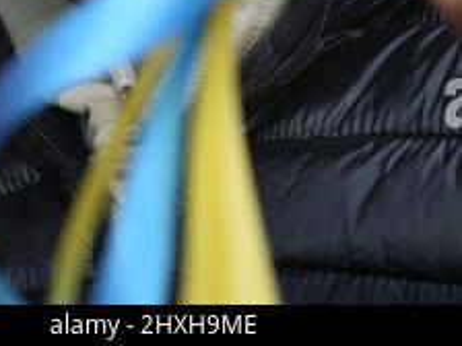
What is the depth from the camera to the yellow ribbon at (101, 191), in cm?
75.3
